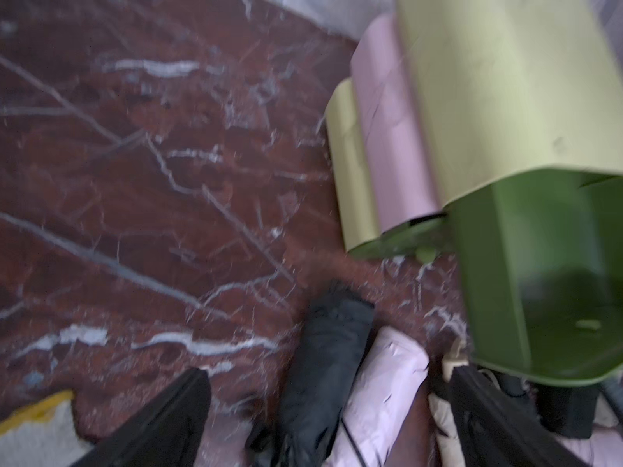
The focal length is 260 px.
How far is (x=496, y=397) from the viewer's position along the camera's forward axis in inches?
2.79

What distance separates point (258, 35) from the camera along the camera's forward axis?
38.8cm

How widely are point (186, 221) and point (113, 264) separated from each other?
0.228 ft

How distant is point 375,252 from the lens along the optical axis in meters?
0.30

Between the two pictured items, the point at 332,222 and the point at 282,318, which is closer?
the point at 282,318

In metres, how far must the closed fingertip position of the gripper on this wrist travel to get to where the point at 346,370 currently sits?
0.17

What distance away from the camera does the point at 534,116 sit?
143mm

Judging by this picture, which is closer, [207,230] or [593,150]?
[593,150]

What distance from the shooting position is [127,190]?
0.887 ft

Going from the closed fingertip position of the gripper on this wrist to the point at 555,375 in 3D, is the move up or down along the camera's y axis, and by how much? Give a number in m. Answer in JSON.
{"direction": "down", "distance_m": 0.020}

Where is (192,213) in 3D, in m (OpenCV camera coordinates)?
(-0.124, -0.019, 0.284)

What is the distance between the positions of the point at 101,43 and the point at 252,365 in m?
0.37

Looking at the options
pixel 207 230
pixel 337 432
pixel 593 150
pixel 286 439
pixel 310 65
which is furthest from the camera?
pixel 310 65

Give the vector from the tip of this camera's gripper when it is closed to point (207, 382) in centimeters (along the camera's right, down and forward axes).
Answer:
(-4.5, 0.2, 0.6)

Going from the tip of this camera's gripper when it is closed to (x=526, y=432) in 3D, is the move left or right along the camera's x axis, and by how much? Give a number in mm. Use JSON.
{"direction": "right", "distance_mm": 45}

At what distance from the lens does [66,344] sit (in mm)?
223

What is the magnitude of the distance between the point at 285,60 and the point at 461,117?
31.4cm

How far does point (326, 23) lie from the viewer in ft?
1.55

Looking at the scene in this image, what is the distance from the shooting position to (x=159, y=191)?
280 millimetres

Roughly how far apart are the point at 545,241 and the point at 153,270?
37.2 centimetres

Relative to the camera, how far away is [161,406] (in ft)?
0.25

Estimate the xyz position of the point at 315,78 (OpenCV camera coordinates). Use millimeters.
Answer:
(7, -223, 401)

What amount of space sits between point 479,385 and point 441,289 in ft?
1.06

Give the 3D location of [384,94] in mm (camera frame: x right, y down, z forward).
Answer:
(68, -121, 238)

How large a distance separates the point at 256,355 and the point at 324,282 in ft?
0.34

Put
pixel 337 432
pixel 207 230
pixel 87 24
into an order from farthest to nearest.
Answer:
pixel 87 24, pixel 207 230, pixel 337 432

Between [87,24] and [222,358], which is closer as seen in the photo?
[222,358]
